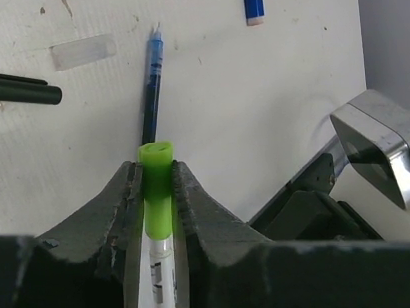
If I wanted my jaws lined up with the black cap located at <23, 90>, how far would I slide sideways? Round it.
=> Left: 7 centimetres.
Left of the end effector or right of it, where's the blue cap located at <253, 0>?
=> Right.
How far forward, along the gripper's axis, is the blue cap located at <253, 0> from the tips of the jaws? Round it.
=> About 24 centimetres.
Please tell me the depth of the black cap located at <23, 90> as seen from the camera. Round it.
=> About 21 centimetres.
